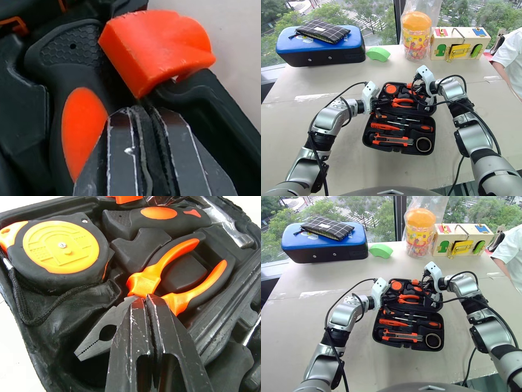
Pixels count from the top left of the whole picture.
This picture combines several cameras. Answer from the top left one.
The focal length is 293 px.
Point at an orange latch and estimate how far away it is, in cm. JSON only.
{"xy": [156, 49], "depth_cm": 10.3}
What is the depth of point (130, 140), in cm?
7.1
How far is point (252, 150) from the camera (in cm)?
9.5
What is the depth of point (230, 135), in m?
0.098
